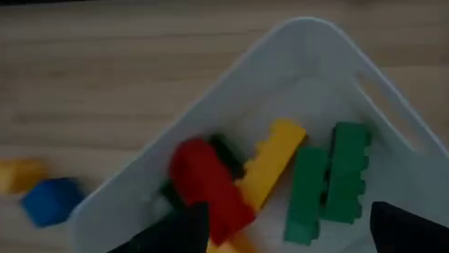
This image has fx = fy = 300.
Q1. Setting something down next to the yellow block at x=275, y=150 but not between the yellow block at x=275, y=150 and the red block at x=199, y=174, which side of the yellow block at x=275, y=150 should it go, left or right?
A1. right

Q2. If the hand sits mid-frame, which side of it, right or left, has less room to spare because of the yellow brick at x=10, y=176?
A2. left

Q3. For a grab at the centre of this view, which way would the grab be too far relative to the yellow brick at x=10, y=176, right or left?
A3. right

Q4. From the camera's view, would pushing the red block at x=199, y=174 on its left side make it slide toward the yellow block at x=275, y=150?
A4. yes

